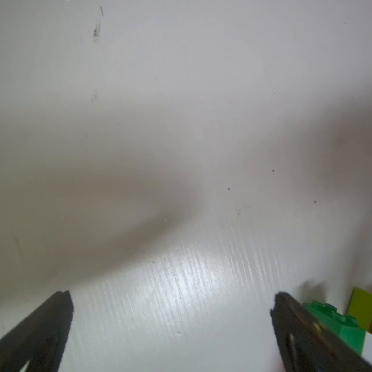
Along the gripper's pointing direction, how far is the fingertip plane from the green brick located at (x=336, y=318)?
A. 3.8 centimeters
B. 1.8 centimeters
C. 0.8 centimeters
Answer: A. 3.8 centimeters
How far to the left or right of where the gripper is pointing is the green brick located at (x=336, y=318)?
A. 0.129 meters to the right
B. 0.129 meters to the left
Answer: A. 0.129 meters to the right
